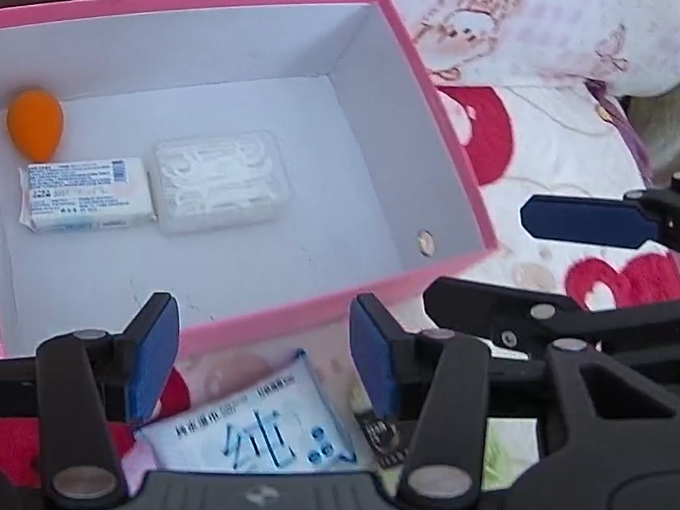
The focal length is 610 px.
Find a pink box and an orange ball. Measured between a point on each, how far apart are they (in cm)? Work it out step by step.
Pink box: at (384, 212), depth ≈ 45.8 cm
Orange ball: at (34, 117), depth ≈ 38.4 cm
Gap across the image ≈ 25.6 cm
Depth gap = 45.8 − 38.4 = 7.4 cm
Total distance = √(gap across the image² + depth gap²) = √(25.6² + 7.4²) = 26.6 cm
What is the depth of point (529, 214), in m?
0.23
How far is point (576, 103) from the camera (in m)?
0.59
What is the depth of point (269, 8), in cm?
40.4
